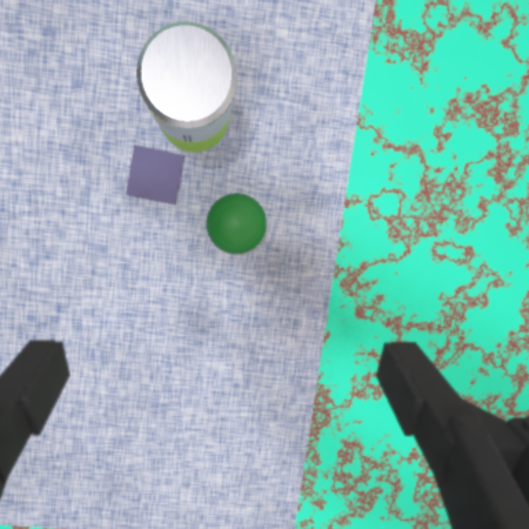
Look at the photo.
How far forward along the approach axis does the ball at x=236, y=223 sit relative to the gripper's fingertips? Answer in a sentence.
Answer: Moving straight along its axis, the tool tip reaches the level of the ball at x=236, y=223 after 21.4 cm.
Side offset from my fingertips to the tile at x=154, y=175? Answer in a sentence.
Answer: The lateral shift required before the jaws line up with the tile at x=154, y=175 is 6.8 cm to the left.
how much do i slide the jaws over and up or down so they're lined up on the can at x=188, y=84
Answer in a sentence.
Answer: To line the gripper up with the can at x=188, y=84, it should move 2.4 cm to the left and 7.2 cm up.
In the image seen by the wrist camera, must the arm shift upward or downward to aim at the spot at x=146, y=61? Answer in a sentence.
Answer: In the gripper's camera frame, the direction toward the spot at x=146, y=61 is up.
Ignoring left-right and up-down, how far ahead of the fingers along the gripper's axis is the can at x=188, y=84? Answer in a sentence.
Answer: The fingertips would draw level with the can at x=188, y=84 after a forward move of 18.1 cm.
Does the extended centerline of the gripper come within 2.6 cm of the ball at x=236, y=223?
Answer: No.
